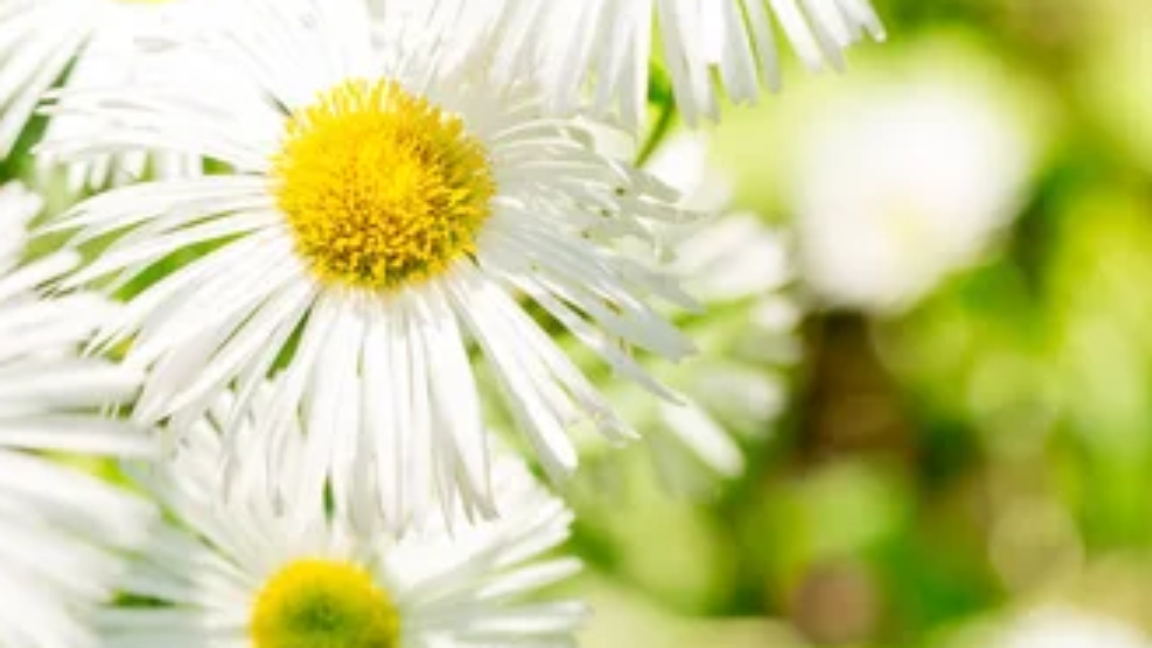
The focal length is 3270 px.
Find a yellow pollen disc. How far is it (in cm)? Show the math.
Location: (379, 187)
Opposite edges: (281, 148), (481, 225)
Span in the image = √((481 - 281)² + (225 - 148)²) = 214 px
True span ≈ 1.2 cm
Depth = focal length × true span / span in the image = 3270 × 1.2 / 214 = 18.3 cm
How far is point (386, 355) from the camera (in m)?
0.180
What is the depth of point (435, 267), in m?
0.183
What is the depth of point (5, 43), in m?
0.210
